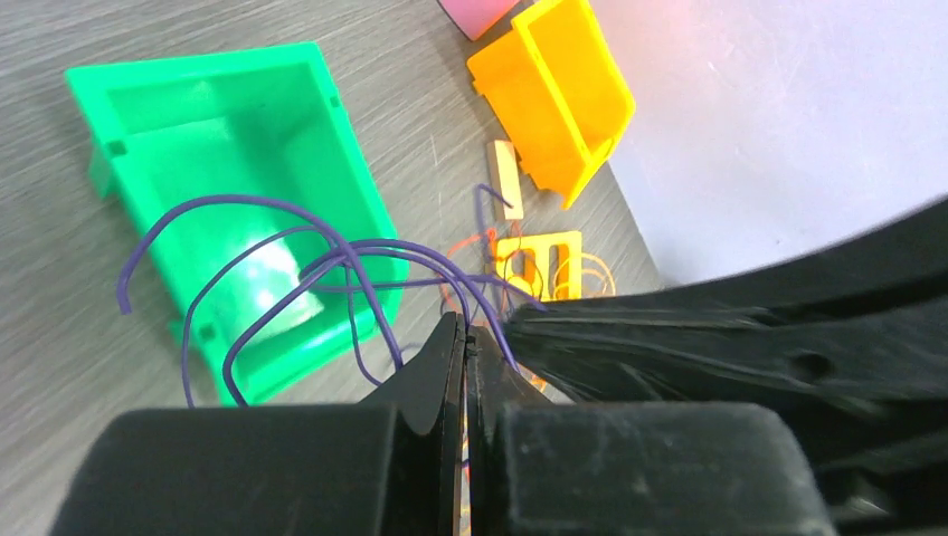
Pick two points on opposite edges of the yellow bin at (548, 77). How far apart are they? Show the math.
Physical size ≈ 13.0 cm
Opposite edges: (506, 131), (616, 67)
Size in the image = sqrt((616 - 506)^2 + (131 - 67)^2) = 127 px
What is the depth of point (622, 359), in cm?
13.4
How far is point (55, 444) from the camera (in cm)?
24.2
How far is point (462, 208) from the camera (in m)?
0.436
